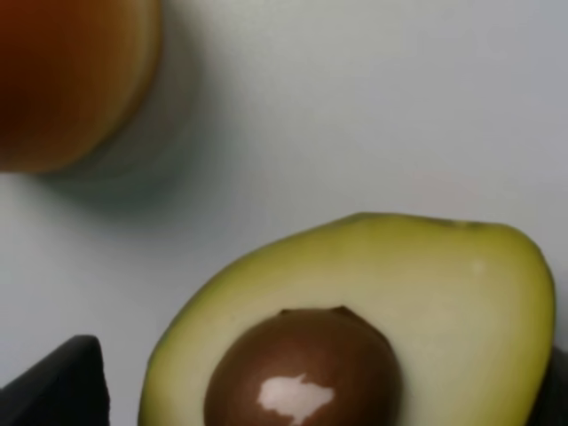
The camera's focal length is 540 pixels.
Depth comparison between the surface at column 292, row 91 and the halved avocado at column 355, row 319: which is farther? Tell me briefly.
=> The surface at column 292, row 91.
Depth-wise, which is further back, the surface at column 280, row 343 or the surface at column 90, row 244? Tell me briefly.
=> the surface at column 90, row 244
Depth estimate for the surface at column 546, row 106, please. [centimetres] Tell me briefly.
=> Roughly 13.3 cm.
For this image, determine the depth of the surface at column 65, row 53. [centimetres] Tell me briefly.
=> Depth: 11.0 cm.
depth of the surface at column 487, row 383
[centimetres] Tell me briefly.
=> Looks like 10.0 cm.
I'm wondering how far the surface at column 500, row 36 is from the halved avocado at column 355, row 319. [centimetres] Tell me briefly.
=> ~8.0 cm
